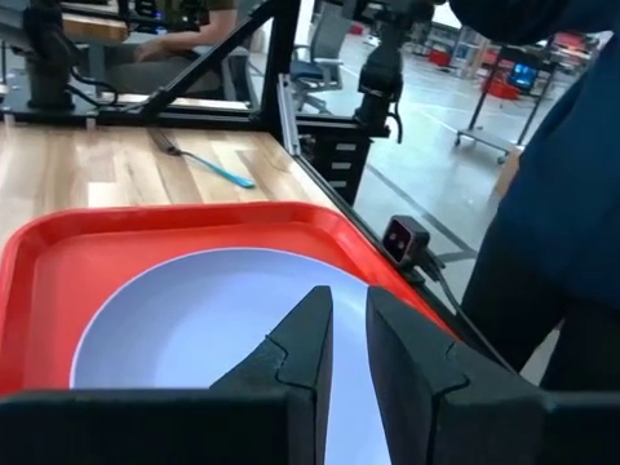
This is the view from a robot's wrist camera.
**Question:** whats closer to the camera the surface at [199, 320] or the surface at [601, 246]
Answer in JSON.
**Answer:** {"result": "surface at [199, 320]"}

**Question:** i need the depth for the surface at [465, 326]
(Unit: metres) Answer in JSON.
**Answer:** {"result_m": 0.415}

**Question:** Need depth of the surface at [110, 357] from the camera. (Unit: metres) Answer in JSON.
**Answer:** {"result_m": 0.287}

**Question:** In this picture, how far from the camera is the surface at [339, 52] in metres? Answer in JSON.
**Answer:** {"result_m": 3.427}

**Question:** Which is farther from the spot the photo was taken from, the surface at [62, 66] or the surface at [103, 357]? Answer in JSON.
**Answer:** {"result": "surface at [62, 66]"}

